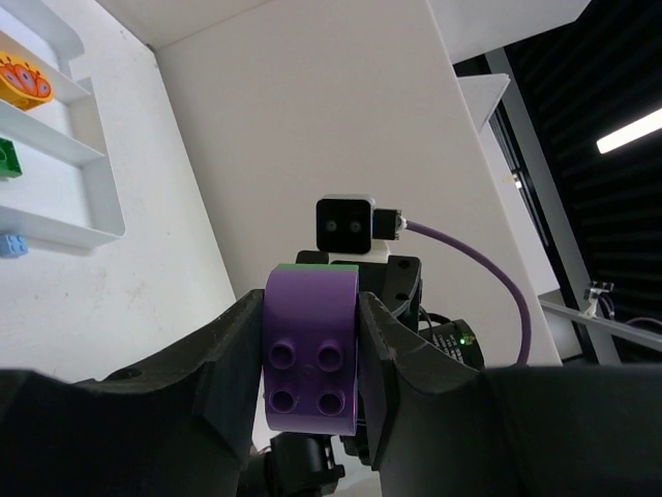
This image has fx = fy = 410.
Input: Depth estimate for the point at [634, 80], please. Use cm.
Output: about 236.9 cm
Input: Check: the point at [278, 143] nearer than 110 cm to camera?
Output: yes
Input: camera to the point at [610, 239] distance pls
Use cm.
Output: about 306.3 cm
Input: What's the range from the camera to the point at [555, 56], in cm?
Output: about 292.2 cm
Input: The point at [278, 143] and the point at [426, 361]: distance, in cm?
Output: about 77.3 cm
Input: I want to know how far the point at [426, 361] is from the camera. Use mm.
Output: about 82 mm
